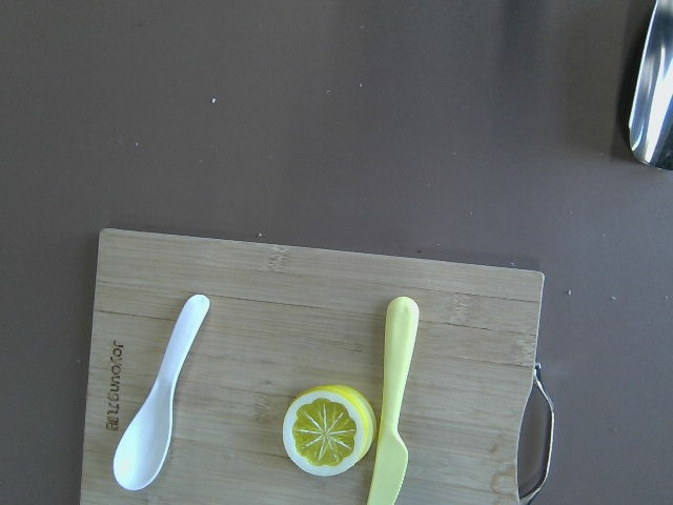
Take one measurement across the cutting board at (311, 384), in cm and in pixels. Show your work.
Physical size ≈ 32.1 cm
Endpoints: (90, 365), (524, 403)
Size in the image = √((524 - 90)² + (403 - 365)²) = 436 px
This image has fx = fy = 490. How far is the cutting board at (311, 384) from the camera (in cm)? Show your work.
Depth = focal length × physical size / size in the image = 490 × 32.1 / 436 = 36.1 cm
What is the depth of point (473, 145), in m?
0.346
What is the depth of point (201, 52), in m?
0.375
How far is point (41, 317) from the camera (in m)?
0.401
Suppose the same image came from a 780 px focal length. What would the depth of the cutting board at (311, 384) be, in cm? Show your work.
Depth = focal length × physical size / size in the image = 780 × 32.1 / 436 = 57.4 cm
